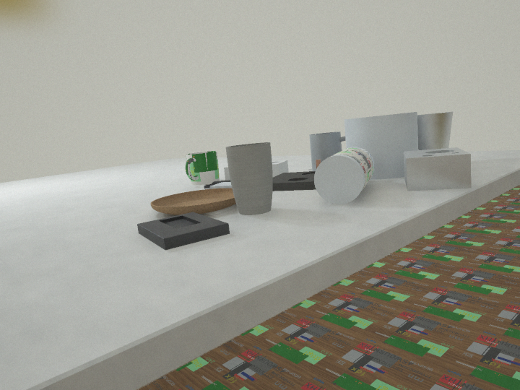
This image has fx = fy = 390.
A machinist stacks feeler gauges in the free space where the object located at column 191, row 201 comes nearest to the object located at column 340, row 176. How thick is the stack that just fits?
approximately 113 millimetres
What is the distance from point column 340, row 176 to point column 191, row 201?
approximately 268 millimetres
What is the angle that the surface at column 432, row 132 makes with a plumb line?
approximately 7°
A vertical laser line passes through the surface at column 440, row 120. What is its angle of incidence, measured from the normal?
approximately 83°
